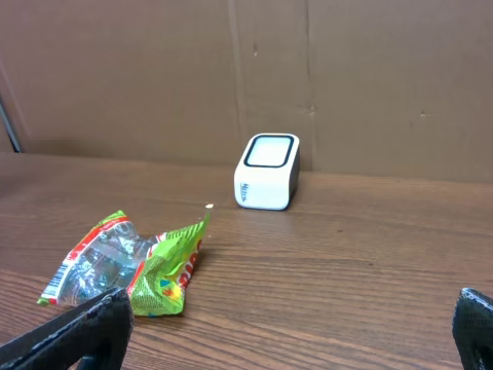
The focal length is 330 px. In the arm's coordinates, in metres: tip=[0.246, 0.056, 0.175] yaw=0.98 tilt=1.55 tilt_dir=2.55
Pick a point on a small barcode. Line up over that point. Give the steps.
Small barcode: at (50, 292)
Where the gripper would land: below the image
Offset right in the image ≈ -0.248 m
Offset up in the image ≈ 0.176 m
Image right, in the arm's axes = (cos(yaw), sin(yaw)) = (cos(0.98), sin(0.98)) = (0.557, 0.830)
Image up, in the arm's axes = (-sin(yaw), cos(yaw)) = (-0.830, 0.557)
Move = offset right · image right + offset up · image up = -0.248 · (0.557, 0.830) + 0.176 · (-0.830, 0.557) = (-0.284, -0.108) m
New position = tip + move = (0.246, 0.056) + (-0.284, -0.108) = (-0.038, -0.052) m
Length of the move = √((-0.284)² + (-0.108)²) = 0.304 m
Lined up before moving (within 0.02 m)? 0.304 ≥ 0.02, so no
